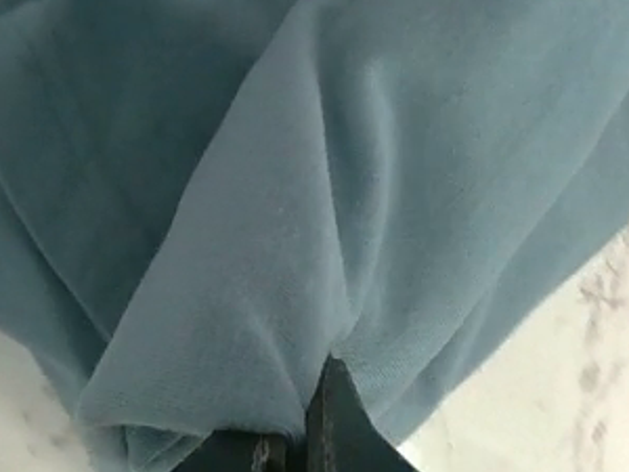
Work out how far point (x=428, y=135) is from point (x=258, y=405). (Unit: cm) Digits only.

6.5

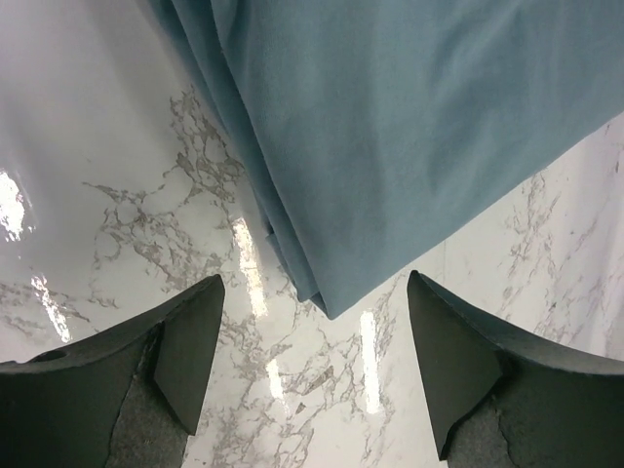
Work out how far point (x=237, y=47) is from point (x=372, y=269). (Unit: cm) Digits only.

10.9

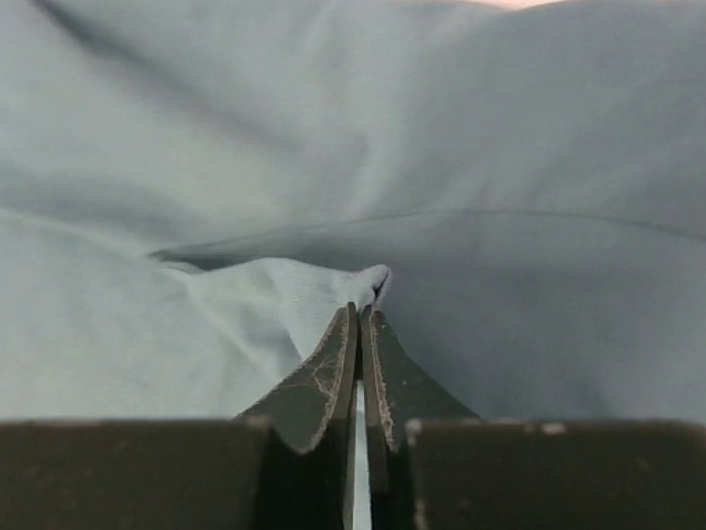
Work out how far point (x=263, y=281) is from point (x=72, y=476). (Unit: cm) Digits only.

18.1

